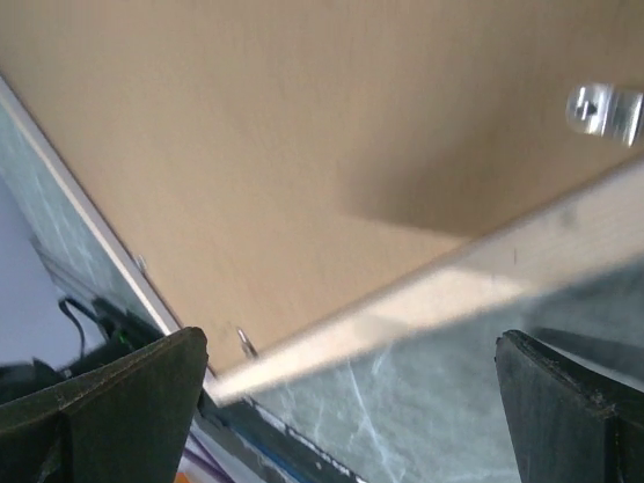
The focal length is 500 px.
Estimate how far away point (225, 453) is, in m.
0.502
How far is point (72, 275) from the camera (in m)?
0.609
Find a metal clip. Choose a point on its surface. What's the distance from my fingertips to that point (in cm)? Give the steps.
Where the fingertips would meet: pixel (351, 339), depth ≈ 14.9 cm
Metal clip: pixel (605, 109), depth ≈ 10.7 cm
Forward = object depth - fingertip depth = 10.7 - 14.9 = -4.2 cm
Right of the fingertips ≈ 5.6 cm
Down from the fingertips ≈ -5.4 cm
Straight-line distance = √(forward² + right² + down²) = √((-4.2)² + 5.6² + (-5.4)²) = 8.8 cm
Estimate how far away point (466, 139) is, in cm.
13.3
